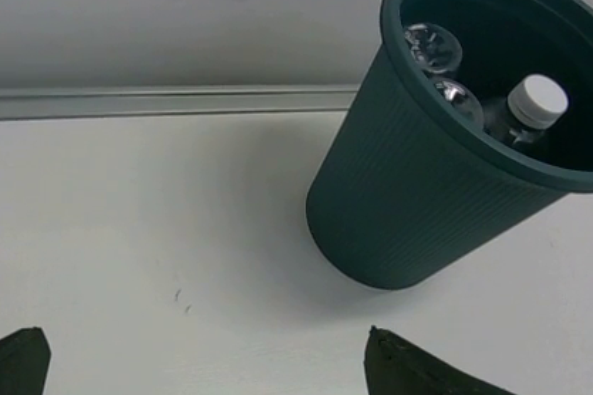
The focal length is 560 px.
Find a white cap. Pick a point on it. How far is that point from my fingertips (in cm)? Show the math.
Where the fingertips would meet: pixel (200, 341), depth ≈ 14.9 cm
White cap: pixel (538, 101), depth ≈ 41.9 cm
Ahead = object depth − fingertip depth = 41.9 − 14.9 = 27.0 cm
Right of the fingertips ≈ 24.4 cm
Down from the fingertips ≈ -14.8 cm
Total distance = √(ahead² + right² + down²) = √(27.0² + 24.4² + (-14.8)²) = 39.3 cm
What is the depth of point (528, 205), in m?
0.414
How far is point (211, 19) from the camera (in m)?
0.618
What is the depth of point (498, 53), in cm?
51.0
